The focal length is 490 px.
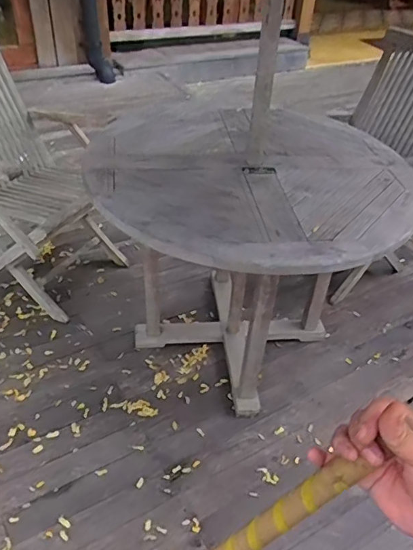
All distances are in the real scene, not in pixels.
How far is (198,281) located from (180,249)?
1.085 metres

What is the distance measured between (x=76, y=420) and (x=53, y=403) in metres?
0.104

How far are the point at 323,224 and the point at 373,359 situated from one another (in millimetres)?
891

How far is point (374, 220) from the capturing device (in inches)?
51.41

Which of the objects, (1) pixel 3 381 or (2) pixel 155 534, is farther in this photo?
(1) pixel 3 381

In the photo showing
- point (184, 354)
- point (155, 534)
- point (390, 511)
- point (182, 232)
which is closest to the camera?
point (390, 511)

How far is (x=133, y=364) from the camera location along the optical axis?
1.779m

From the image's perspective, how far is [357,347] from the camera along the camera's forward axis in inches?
78.57

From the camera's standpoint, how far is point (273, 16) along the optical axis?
4.339 ft

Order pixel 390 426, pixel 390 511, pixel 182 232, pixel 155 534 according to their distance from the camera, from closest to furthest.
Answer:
pixel 390 426
pixel 390 511
pixel 182 232
pixel 155 534

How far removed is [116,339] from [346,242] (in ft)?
3.337

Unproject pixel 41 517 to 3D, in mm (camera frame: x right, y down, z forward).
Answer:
(-465, 686, 1360)

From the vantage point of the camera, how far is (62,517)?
4.455ft

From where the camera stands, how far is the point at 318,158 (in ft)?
5.133

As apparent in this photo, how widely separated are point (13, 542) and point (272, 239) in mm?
1066

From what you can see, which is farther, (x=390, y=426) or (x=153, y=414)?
(x=153, y=414)

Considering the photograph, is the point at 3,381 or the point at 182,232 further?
the point at 3,381

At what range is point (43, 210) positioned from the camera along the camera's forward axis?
1.765 metres

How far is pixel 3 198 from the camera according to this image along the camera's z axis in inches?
70.55

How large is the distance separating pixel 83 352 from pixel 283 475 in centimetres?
83.7

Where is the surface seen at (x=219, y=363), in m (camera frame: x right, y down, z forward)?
(0.049, 0.333, 1.827)

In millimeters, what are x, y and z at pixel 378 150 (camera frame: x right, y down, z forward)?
(586, -424, 1657)

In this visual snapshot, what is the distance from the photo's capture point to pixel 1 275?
6.997 feet
